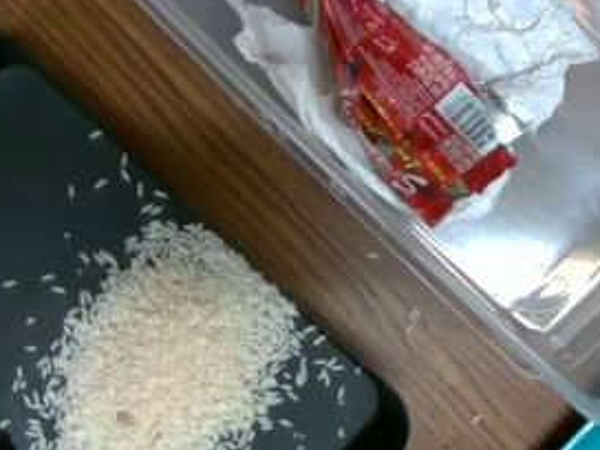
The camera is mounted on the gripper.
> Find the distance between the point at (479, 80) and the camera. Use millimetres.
318
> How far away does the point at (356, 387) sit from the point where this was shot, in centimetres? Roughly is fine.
36
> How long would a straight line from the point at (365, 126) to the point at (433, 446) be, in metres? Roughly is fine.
0.17
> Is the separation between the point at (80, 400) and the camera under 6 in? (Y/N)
N
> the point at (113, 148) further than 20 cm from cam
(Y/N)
Y
